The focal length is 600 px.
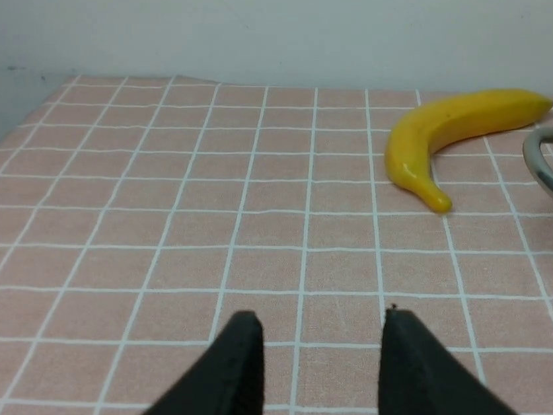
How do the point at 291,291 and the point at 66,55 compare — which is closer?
the point at 291,291

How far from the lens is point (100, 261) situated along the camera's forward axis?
0.366 m

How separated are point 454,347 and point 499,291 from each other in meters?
0.052

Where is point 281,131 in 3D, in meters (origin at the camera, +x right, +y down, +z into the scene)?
(0.004, -0.061, 0.483)

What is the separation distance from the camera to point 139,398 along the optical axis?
0.287m

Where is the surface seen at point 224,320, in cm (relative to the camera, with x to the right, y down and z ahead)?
(-2.8, 6.1, 32.3)

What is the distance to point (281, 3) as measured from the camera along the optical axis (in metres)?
0.517

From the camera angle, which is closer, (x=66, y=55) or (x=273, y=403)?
(x=273, y=403)

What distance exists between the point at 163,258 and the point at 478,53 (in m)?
0.342

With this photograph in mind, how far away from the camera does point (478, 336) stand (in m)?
0.307

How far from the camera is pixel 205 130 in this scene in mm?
489

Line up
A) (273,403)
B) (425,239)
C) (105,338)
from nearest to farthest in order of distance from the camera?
(273,403), (105,338), (425,239)

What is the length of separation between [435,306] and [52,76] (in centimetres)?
43.5

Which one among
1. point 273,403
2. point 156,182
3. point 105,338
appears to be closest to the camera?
point 273,403

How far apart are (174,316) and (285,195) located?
0.125 meters

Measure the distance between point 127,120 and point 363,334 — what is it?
0.964 ft

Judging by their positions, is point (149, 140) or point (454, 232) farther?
point (149, 140)

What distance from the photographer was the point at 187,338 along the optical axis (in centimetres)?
31.5

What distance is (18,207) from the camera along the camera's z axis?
0.412 m

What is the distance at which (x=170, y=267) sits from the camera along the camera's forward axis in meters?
0.358

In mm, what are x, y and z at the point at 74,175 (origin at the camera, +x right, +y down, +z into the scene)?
(-145, -23, 441)

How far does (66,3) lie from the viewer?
53.7 centimetres

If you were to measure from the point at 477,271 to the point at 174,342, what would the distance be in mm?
176
